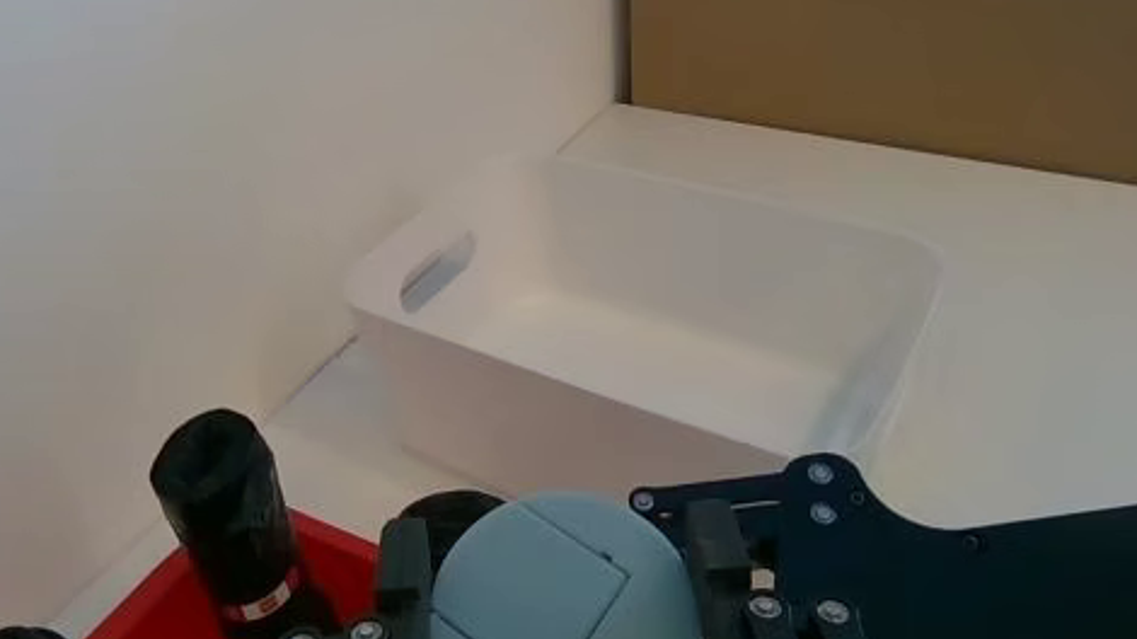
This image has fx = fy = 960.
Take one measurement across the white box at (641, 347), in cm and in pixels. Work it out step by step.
Actual size ≈ 32.1 cm
Edges: (348, 283), (891, 403)
Size in pixels = sqrt((891 - 348)^2 + (403 - 283)^2) = 556 px
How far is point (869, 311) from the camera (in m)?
0.571
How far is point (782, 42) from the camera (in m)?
0.881
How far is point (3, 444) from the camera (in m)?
0.461
